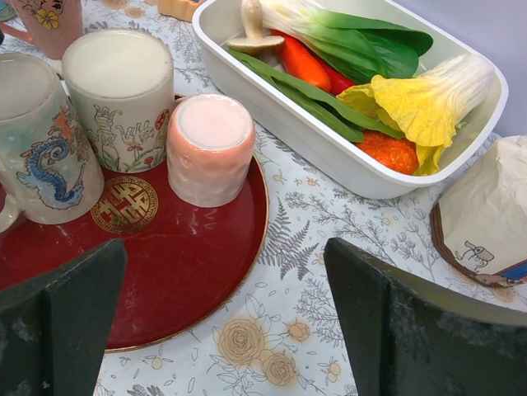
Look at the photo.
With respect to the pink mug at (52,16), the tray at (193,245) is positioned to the right in the frame.
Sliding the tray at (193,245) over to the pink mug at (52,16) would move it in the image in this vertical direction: up.
